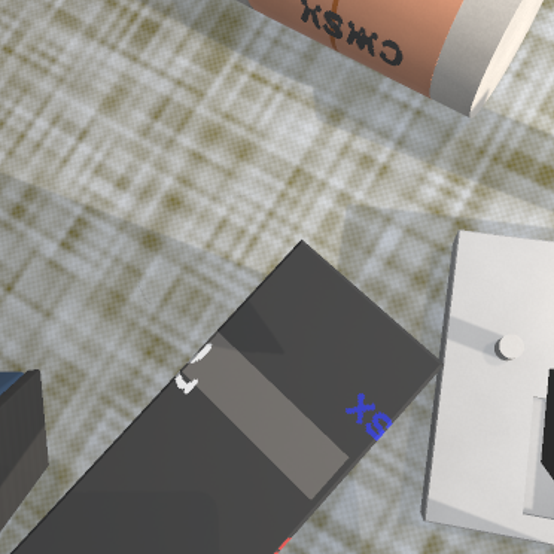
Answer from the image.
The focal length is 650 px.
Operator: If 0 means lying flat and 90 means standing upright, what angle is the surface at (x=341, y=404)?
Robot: 0°
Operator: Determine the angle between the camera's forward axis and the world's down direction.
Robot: 15°
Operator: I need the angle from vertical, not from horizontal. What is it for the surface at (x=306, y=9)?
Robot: 15°
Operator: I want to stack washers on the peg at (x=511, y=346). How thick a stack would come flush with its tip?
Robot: 9 millimeters
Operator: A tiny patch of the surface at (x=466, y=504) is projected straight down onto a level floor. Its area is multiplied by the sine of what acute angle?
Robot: 90°
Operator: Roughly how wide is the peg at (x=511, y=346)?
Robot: 7 millimeters
